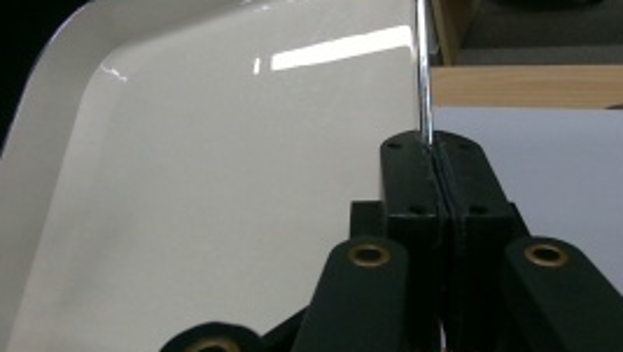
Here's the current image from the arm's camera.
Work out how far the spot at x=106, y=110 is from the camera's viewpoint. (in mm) About 253 mm.
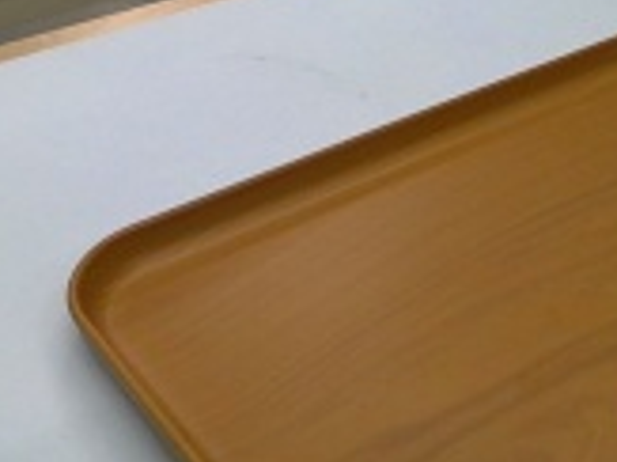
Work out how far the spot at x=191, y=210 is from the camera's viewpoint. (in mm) About 258 mm.
